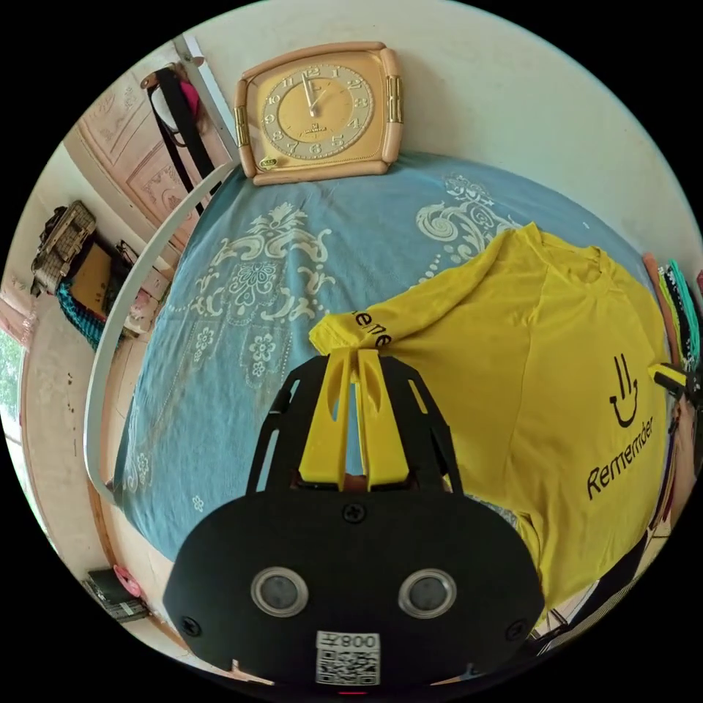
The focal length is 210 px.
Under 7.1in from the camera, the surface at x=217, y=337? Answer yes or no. No
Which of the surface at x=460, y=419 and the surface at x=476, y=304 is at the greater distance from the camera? The surface at x=476, y=304
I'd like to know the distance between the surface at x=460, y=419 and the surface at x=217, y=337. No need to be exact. 17in
